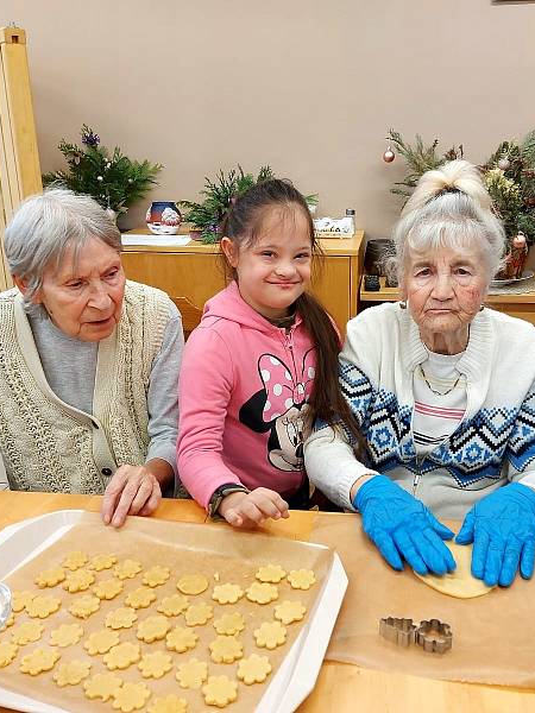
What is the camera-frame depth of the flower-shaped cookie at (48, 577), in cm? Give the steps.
Opposite edges: (35, 583), (66, 572)
Physical span parallel to the image plane ≈ 4.9 cm
Span in the image = √((66 − 35)² + (583 − 572)²) = 33 px
Focal length ≈ 630 px
Distance = focal length × physical span / span in the image = 630 × 4.9 / 33 = 93.5 cm
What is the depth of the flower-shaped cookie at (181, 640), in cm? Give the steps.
Opposite edges: (165, 640), (198, 640)
Physical span parallel to the image plane ≈ 4.3 cm
Span in the image = 198 − 165 = 33 px
Distance = focal length × physical span / span in the image = 630 × 4.3 / 33 = 82.1 cm
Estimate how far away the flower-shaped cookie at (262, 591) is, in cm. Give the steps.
Opposite edges: (246, 593), (278, 593)
Physical span parallel to the image plane ≈ 4.7 cm
Span in the image = 278 − 246 = 32 px
Distance = focal length × physical span / span in the image = 630 × 4.7 / 32 = 92.5 cm
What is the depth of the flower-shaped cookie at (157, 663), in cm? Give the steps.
Opposite edges: (137, 664), (173, 664)
Physical span parallel to the image plane ≈ 4.4 cm
Span in the image = 173 − 137 = 36 px
Distance = focal length × physical span / span in the image = 630 × 4.4 / 36 = 77.0 cm
